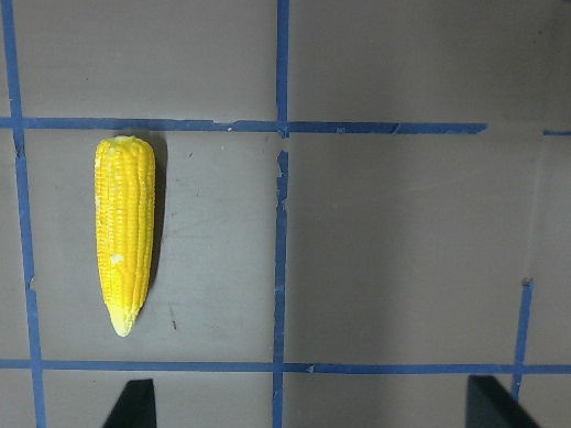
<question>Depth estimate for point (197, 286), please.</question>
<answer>about 0.488 m</answer>
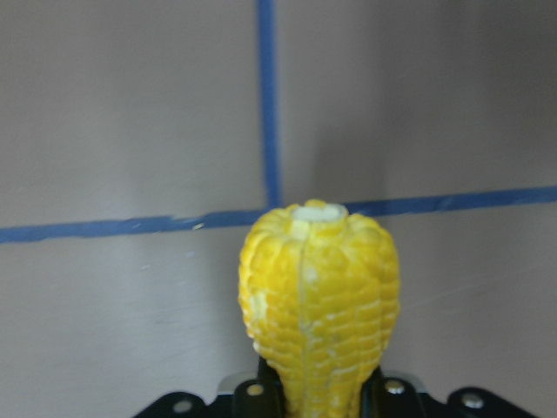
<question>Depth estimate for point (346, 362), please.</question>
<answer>about 0.118 m</answer>
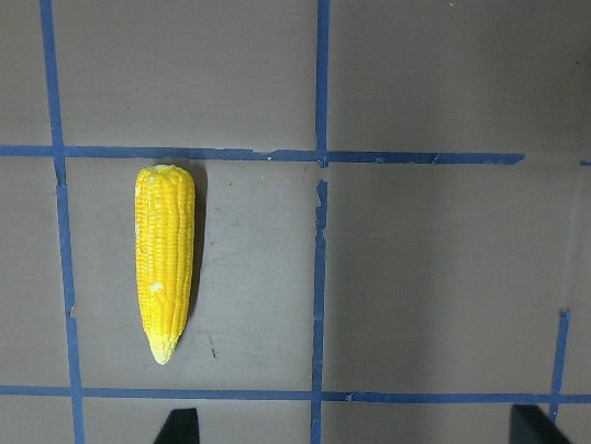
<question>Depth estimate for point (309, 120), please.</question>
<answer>about 0.456 m</answer>
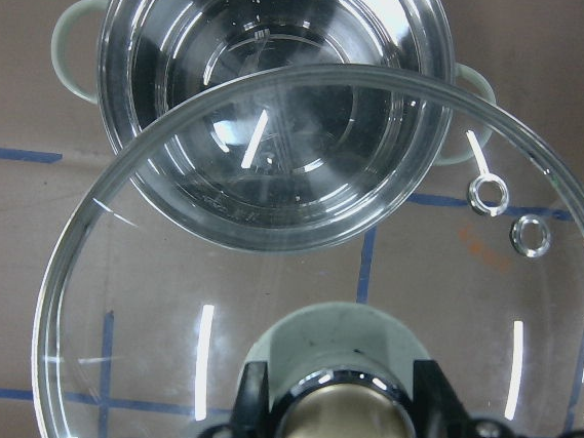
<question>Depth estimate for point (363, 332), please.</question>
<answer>about 0.155 m</answer>
